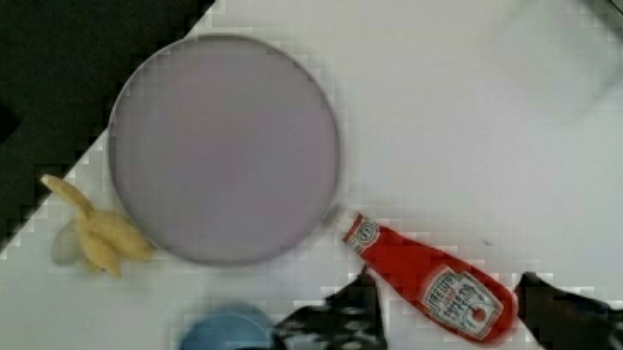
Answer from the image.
To approach the banana from the side facing the ketchup bottle at pixel x=432, y=285, do I come in from the left or right, in the camera view?
Answer: right
Would shoving the ketchup bottle at pixel x=432, y=285 rightward bring it closer to the middle of the picture?
Answer: no
Panning which way, left or right, would be sensible if you want the banana centred in the shot?
Answer: left
